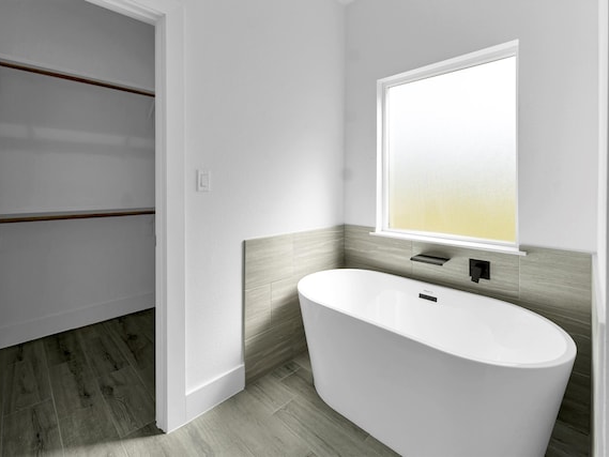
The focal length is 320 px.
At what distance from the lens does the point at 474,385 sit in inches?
49.1

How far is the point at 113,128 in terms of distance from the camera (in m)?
2.94

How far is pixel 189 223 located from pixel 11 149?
1.80m

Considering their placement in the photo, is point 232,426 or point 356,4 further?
point 356,4

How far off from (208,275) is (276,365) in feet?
2.95

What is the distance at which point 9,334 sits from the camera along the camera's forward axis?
2.45 meters

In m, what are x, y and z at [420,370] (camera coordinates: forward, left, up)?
(1.39, -0.49, -0.61)

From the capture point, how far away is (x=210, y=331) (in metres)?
1.88

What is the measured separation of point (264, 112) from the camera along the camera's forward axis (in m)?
2.12

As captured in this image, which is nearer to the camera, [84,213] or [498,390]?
[498,390]

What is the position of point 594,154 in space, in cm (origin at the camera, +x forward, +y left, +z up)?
(166, -147, 37)

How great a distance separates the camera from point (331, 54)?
262 cm

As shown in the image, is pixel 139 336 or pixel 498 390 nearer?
pixel 498 390

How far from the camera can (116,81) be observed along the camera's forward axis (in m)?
2.69

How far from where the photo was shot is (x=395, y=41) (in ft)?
7.89

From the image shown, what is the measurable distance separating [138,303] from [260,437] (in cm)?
215

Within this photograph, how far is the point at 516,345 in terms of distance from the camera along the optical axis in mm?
1764

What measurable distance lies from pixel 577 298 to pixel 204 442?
2070 millimetres

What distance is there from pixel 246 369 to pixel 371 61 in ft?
8.08

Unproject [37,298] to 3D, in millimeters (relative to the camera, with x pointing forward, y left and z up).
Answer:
(2583, 2178, -568)

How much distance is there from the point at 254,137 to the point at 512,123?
1612 mm

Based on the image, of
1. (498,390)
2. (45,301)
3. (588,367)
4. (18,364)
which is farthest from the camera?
(45,301)

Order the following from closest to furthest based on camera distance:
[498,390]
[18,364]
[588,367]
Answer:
[498,390]
[588,367]
[18,364]
